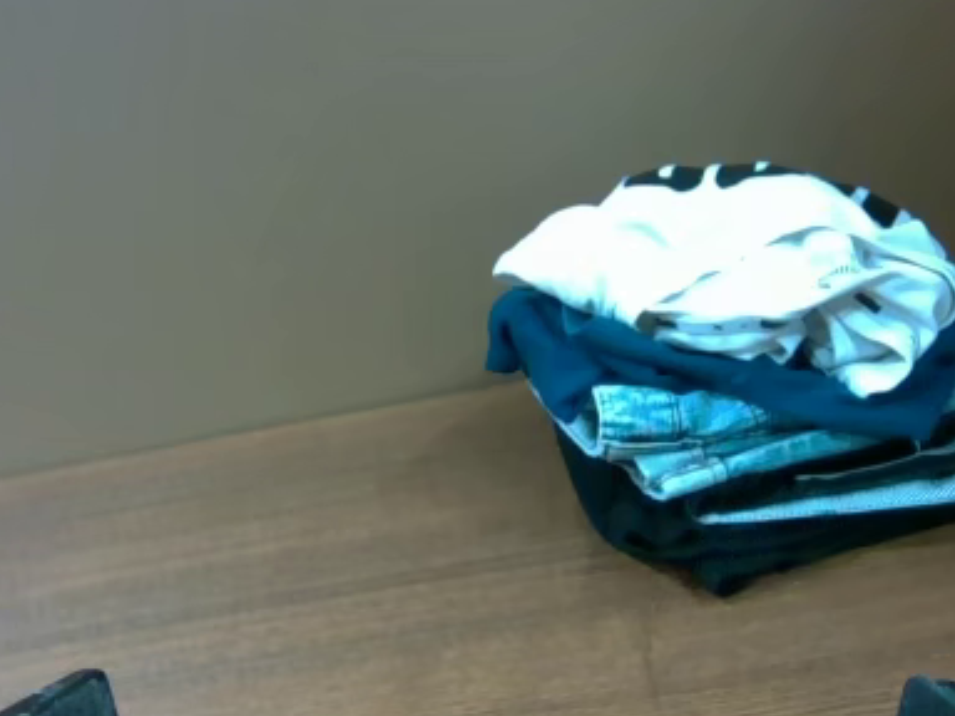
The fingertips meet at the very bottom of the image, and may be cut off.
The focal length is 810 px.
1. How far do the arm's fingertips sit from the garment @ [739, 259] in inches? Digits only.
13.7
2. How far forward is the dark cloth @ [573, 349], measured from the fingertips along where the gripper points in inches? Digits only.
12.9
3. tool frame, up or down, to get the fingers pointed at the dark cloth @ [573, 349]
down
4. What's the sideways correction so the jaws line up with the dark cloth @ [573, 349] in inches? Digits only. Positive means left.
-0.9
